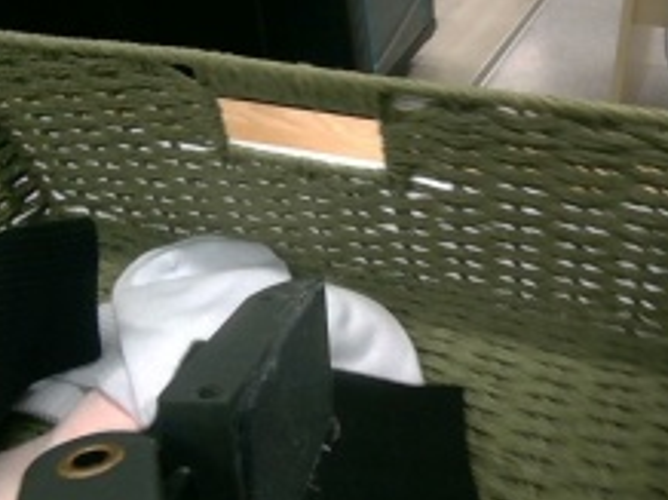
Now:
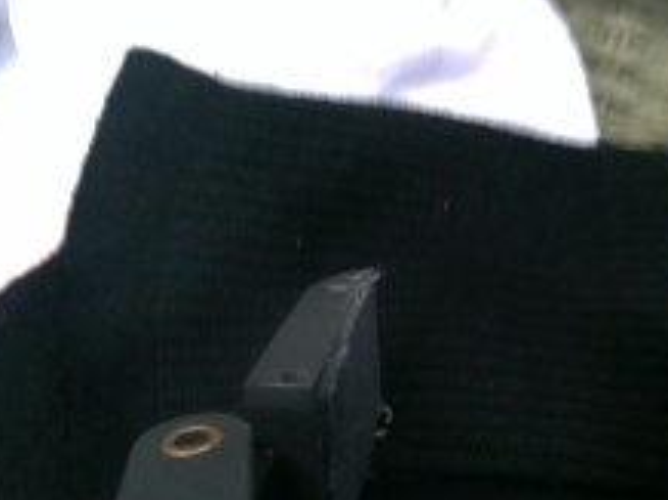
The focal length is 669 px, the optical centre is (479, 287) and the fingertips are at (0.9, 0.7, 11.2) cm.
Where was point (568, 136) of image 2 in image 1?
[407, 382]
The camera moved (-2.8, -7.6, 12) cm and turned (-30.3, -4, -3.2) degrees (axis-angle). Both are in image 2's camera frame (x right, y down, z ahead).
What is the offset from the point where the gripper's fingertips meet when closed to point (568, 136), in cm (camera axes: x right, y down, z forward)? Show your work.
Same point in image 1: (407, 382)
Lens distortion: small
With the camera's turn undone = (407, 382) rotated by (30.3, 4, 3.2) degrees = (457, 11)
Parallax in y = 11 - 136 = -125 px
Pixels from centre = 11 - 287 = -276 px
Depth = (focal length × move down - pixels from centre × move ahead) / parallax = (669 × (-7.6) - (-276) × 12) / (-125) = (-5084.4 - (-3312)) / (-125) = -1772.4 / (-125) = 14.2 cm
Right of the camera = (x - centre x) × depth / focal length = (568 - 479) × 14.2 / 669 = 1.9 cm
Down from the camera = (y - centre y) × depth / focal length = (136 - 287) × 14.2 / 669 = -3.2 cm
From the fingertips = (right, down, depth) - fingertips = (1.9, -3.2, 14.2) - (0.9, 0.7, 11.2) = (1.0, -3.9, 3.0) cm
Between the fingers? no
